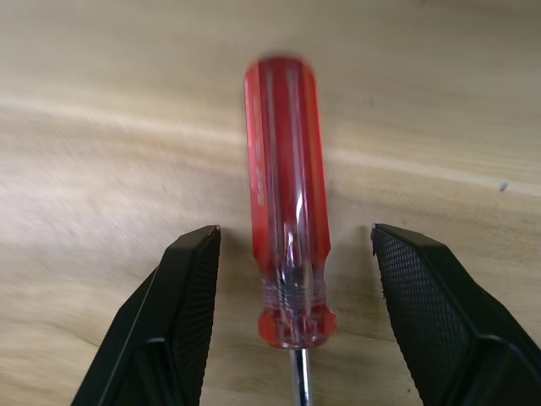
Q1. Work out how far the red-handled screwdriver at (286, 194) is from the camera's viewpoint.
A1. Roughly 9.6 cm

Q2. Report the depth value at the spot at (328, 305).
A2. Roughly 10.7 cm

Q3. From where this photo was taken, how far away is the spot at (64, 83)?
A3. Roughly 11.6 cm

